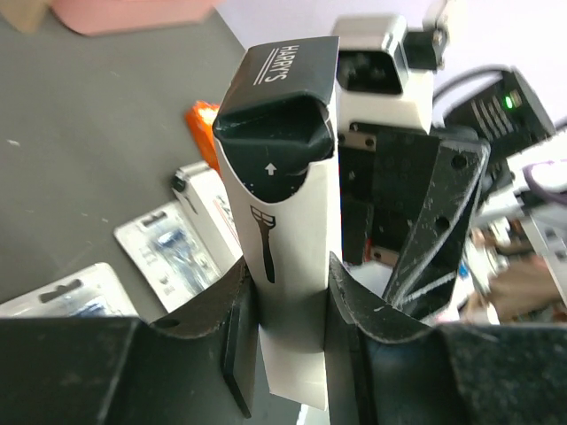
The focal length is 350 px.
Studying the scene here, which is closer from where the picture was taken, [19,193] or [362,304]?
[362,304]

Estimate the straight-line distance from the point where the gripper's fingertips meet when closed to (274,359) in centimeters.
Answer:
4.1

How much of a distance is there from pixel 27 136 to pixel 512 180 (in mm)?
481

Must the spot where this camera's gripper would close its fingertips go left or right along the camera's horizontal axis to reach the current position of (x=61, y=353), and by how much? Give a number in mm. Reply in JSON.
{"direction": "left", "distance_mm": 22}

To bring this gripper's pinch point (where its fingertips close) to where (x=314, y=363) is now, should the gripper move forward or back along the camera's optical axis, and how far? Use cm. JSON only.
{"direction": "back", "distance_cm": 1.9}

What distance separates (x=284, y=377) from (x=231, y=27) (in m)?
0.758

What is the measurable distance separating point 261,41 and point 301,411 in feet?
2.275

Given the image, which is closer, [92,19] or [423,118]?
[423,118]

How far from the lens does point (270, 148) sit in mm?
81

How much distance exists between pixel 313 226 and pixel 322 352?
58 mm

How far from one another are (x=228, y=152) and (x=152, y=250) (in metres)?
0.339

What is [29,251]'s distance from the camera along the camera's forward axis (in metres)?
0.301

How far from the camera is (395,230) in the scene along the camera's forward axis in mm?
236

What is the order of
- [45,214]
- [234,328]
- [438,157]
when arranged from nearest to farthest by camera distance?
[234,328] → [438,157] → [45,214]

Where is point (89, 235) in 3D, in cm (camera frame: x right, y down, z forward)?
(-19.9, 2.3, 34.4)

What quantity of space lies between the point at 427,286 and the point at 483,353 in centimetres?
17.0

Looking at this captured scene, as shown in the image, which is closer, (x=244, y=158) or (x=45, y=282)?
(x=244, y=158)

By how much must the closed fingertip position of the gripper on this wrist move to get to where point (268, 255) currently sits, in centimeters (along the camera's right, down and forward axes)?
(-0.6, -0.7, -4.9)

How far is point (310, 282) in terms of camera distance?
10.6cm

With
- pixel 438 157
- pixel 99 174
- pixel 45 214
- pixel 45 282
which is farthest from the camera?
pixel 99 174

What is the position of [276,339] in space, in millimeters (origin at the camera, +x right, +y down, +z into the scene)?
(-4, 46, 126)

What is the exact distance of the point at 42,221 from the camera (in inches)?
12.46

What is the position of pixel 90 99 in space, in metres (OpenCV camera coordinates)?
(-0.232, -0.134, 0.403)

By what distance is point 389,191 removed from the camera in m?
0.217

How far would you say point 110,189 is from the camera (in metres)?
0.380

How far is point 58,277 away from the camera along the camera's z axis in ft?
1.016

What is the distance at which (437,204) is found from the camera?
17.8cm
